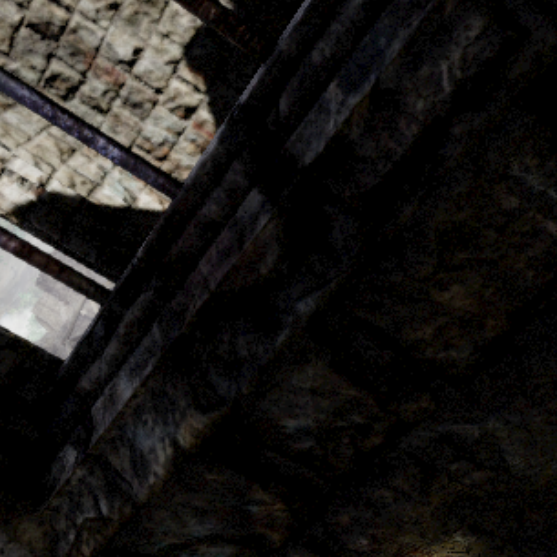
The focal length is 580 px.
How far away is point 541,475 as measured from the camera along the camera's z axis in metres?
1.38

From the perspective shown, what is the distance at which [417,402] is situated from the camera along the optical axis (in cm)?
130

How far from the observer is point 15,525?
1.56 meters

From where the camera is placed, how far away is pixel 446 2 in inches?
33.6

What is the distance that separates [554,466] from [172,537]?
96cm

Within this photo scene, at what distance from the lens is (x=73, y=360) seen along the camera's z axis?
149 centimetres

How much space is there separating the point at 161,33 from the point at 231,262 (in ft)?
19.0

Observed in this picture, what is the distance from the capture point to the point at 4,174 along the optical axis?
5226mm

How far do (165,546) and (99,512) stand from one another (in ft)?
0.80

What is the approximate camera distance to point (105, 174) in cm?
627

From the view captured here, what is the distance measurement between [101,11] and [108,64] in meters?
0.56

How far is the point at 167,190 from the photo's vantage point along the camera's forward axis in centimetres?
128

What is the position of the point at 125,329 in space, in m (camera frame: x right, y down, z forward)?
(-0.36, 0.12, 1.37)

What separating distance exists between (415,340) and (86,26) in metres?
6.17

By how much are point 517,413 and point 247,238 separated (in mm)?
707

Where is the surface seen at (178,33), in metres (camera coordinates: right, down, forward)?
(-1.10, -2.67, 6.12)

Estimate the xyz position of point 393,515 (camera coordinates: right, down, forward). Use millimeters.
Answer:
(278, 576, 1493)

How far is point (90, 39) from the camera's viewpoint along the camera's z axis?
619 cm
